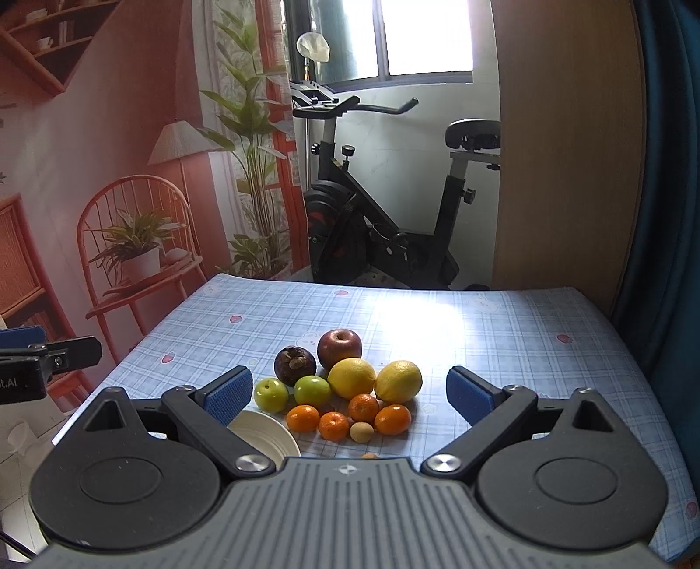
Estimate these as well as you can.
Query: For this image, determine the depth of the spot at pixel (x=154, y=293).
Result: around 37.7in
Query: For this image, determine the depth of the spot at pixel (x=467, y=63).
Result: around 44.5in
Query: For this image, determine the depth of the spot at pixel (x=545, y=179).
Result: around 21.6in
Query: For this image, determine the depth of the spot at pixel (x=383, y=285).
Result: around 60.6in
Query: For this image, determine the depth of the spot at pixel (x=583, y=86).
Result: around 15.9in
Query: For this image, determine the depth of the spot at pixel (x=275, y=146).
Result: around 45.9in
